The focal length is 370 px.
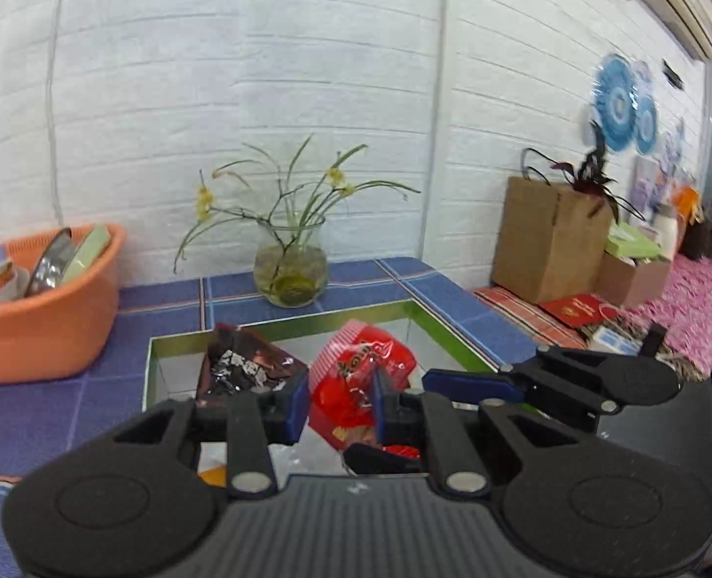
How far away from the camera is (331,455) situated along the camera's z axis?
229mm

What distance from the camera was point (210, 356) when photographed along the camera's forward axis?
10.67 inches

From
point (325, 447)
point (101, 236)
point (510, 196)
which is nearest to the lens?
point (325, 447)

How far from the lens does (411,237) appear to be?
71.9 cm

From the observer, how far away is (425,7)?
515mm

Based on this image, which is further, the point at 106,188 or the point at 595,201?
the point at 595,201

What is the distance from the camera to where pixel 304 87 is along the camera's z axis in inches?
20.42

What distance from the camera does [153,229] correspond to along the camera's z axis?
52.2 cm

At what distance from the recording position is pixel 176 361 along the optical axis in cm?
31.9

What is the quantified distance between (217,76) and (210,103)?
44 millimetres

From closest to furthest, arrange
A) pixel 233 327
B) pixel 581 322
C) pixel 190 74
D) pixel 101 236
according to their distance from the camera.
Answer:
pixel 233 327 → pixel 101 236 → pixel 190 74 → pixel 581 322

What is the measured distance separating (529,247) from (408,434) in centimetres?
73.8

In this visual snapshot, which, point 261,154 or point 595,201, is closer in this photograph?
point 261,154

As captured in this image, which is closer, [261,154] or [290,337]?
[290,337]

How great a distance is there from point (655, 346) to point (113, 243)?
84.6 cm

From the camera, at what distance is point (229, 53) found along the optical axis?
450 millimetres

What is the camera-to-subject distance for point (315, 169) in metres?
0.588

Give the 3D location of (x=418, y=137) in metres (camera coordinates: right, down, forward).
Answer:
(0.116, -0.279, 0.632)

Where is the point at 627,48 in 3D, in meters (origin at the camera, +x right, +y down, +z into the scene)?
(0.853, -0.758, 0.719)

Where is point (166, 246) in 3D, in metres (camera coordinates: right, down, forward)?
(-0.312, -0.069, 0.542)

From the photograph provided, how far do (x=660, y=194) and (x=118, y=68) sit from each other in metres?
1.746

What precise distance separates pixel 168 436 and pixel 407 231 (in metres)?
0.671

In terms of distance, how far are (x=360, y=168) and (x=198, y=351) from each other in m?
0.430
